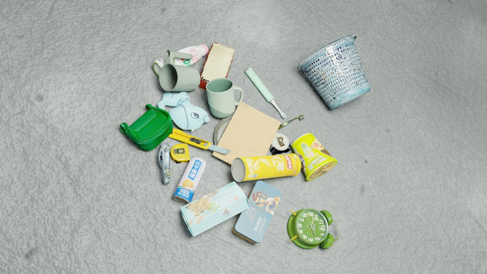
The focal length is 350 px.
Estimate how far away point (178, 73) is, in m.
1.052
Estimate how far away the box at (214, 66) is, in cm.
117.7
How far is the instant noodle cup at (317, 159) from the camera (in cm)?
110.8
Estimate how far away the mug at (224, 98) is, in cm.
110.0
